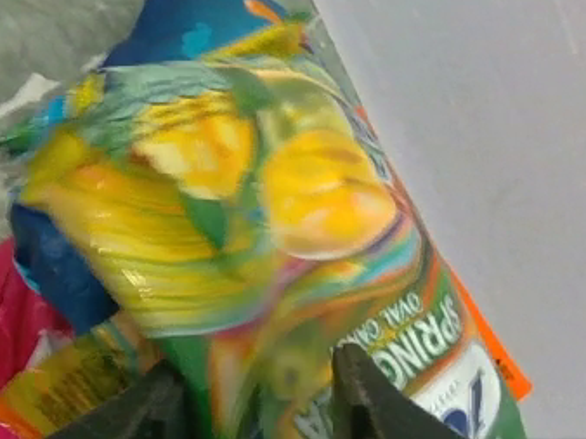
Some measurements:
### Find the green packet. Give the pixel, then the depth in inches.
(302, 311), 5 inches

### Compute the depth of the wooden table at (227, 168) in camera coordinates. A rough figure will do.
I can't see the wooden table here.

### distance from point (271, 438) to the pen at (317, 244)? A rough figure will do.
I don't see a pen.

### What distance separates point (2, 16) from the camera? A rough figure will do.
The distance between the lens and point (2, 16) is 10 inches.

